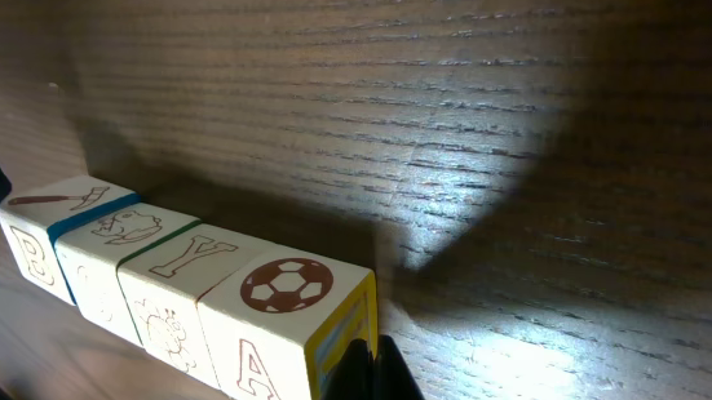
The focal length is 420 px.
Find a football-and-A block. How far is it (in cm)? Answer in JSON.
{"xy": [286, 312], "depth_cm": 8.6}
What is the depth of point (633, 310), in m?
0.07
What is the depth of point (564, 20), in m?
0.06
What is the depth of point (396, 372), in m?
0.07
